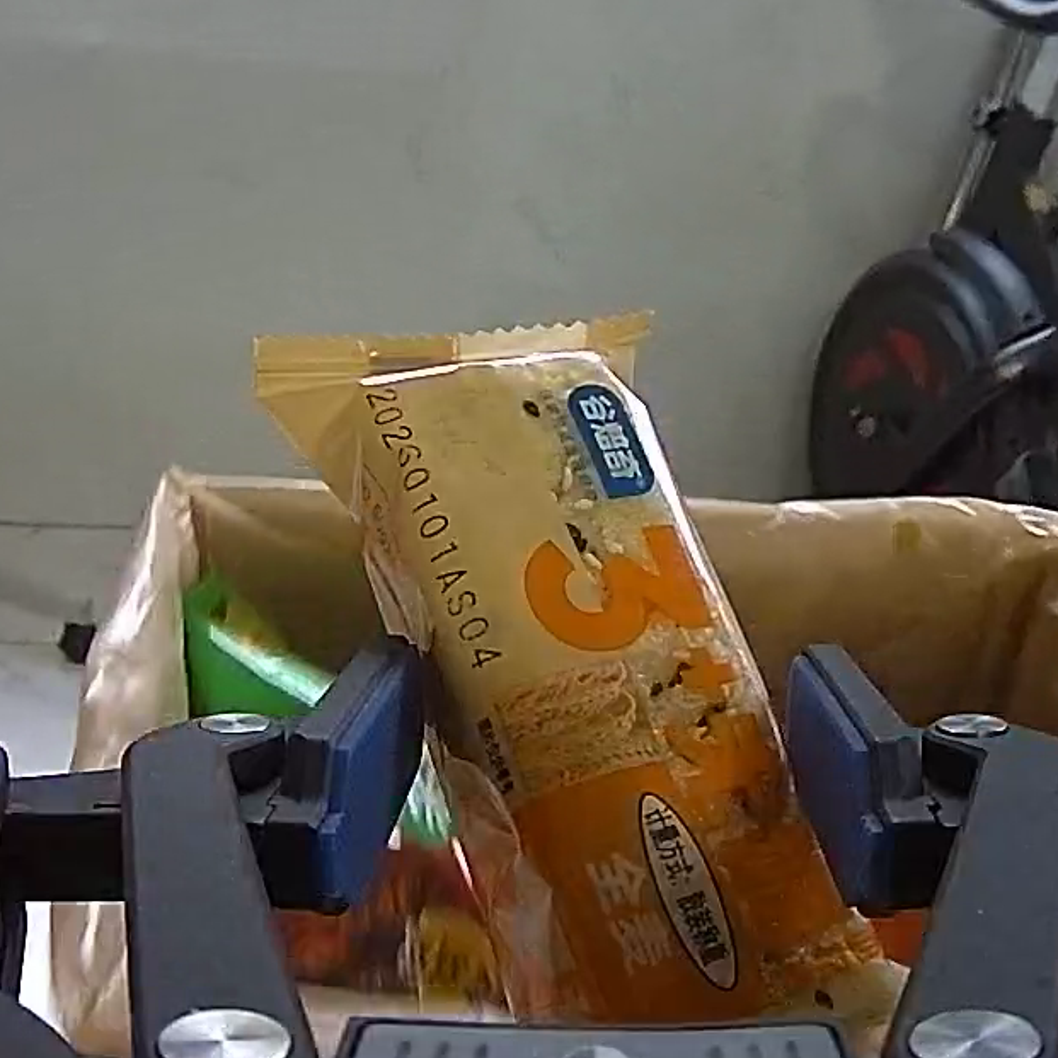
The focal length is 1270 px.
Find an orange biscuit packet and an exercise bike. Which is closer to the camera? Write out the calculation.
Orange biscuit packet: at (603, 716), depth ≈ 12.7 cm
Exercise bike: at (1014, 273), depth ≈ 139.1 cm
Depths: 12.7 < 139.1
Closer: orange biscuit packet
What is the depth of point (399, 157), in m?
1.503
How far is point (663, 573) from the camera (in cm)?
13.5
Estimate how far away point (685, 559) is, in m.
0.136
